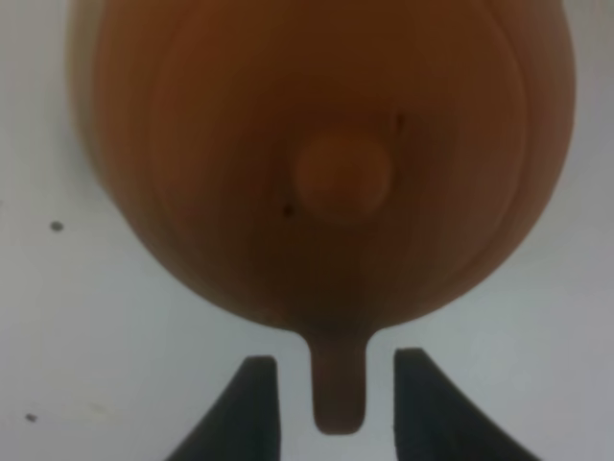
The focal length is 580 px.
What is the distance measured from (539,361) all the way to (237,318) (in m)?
0.093

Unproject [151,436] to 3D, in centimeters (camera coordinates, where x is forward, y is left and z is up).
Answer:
(18.1, 4.8, -6.3)

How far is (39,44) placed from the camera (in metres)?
0.139

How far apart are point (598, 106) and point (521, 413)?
0.096m

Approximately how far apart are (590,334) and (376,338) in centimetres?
6.4

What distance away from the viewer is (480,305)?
170 mm

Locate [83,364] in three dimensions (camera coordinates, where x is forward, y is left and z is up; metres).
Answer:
(0.171, 0.065, -0.038)

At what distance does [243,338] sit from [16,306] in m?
0.064

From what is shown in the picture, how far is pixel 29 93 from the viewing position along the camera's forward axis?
0.469 ft

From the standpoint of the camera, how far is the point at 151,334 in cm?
16.9

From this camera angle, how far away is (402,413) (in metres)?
0.106

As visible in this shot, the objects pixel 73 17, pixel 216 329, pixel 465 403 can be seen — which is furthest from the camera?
pixel 216 329

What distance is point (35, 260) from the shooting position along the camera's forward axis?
0.159m

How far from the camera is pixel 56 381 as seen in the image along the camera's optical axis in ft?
0.566

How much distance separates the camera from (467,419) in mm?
88

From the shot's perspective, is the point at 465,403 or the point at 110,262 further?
the point at 110,262

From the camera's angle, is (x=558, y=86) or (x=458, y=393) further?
(x=558, y=86)
